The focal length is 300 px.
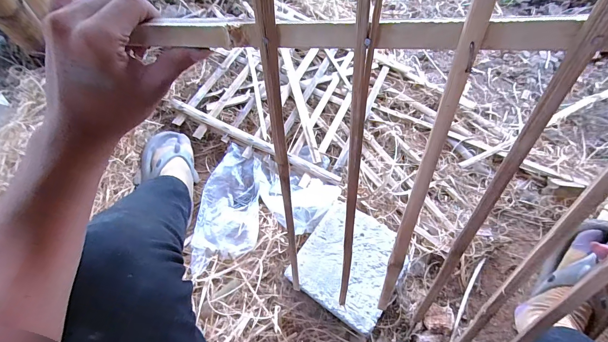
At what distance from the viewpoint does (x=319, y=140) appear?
2.695ft

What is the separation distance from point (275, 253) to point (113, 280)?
0.445 m

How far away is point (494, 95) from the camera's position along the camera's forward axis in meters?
0.938

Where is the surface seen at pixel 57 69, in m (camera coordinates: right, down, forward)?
(-0.172, -0.071, 0.206)

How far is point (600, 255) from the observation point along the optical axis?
0.277 meters

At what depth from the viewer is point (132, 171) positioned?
720mm

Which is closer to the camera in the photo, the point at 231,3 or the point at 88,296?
the point at 88,296

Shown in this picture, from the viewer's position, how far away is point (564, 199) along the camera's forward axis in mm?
715

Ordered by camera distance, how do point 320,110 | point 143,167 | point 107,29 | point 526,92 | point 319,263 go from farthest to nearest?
1. point 526,92
2. point 320,110
3. point 143,167
4. point 319,263
5. point 107,29

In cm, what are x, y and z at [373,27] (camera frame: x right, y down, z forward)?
(4.3, -8.8, 18.1)

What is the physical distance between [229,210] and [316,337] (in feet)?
1.144

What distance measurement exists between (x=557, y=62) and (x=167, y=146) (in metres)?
1.275

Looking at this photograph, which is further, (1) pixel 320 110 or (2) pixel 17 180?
(1) pixel 320 110

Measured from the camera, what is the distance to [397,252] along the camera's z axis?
357 mm

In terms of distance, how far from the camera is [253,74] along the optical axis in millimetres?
873

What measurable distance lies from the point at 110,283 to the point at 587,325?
71.9cm

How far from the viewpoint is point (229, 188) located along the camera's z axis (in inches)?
30.29

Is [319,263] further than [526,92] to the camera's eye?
No

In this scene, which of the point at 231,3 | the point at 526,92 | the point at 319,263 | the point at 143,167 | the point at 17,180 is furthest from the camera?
the point at 231,3

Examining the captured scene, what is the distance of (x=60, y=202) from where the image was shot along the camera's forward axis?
0.736 ft

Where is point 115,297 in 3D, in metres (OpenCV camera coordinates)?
(-0.158, 0.106, 0.248)

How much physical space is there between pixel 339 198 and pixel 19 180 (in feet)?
1.919

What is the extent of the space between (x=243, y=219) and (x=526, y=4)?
4.402 ft
